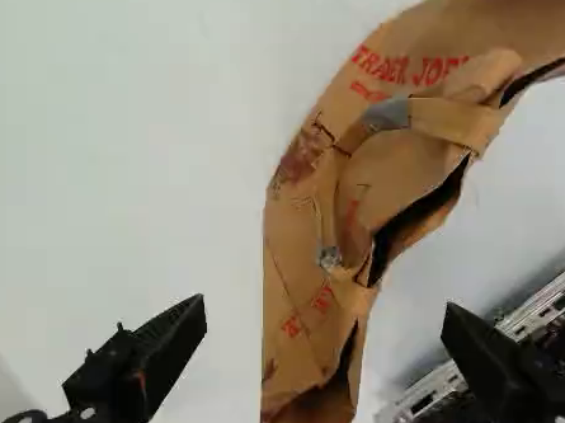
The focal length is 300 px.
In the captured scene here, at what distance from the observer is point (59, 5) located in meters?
0.431

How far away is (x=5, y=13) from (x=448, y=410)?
2.946 ft

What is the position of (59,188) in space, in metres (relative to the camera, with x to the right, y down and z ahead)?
(-0.340, -0.032, 0.513)

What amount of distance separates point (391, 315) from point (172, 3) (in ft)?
1.932

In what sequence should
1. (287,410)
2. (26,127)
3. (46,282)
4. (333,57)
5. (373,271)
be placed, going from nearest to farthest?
(373,271) < (287,410) < (333,57) < (26,127) < (46,282)

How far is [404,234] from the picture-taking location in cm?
17.4

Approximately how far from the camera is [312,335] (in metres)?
0.219

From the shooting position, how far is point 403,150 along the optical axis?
0.221 m

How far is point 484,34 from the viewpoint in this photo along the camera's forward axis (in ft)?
0.642

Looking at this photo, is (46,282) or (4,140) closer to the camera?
(4,140)

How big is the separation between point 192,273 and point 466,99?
49.7 cm

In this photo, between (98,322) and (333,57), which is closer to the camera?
(333,57)

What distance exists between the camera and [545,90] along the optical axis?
0.410 metres

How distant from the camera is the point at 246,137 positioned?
0.465m

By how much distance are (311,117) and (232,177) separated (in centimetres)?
15.2

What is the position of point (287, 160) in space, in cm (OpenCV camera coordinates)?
(0.8, -7.0, 43.4)

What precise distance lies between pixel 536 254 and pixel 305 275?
0.498 m

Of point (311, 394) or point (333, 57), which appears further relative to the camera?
point (333, 57)

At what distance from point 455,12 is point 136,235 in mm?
515

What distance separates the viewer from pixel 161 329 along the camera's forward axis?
5.81 inches

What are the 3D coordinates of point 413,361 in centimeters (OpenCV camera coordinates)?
(27.1, 31.3, 58.2)

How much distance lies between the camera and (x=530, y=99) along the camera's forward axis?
41.6 cm

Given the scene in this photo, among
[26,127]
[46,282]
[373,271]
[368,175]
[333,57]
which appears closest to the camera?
[373,271]
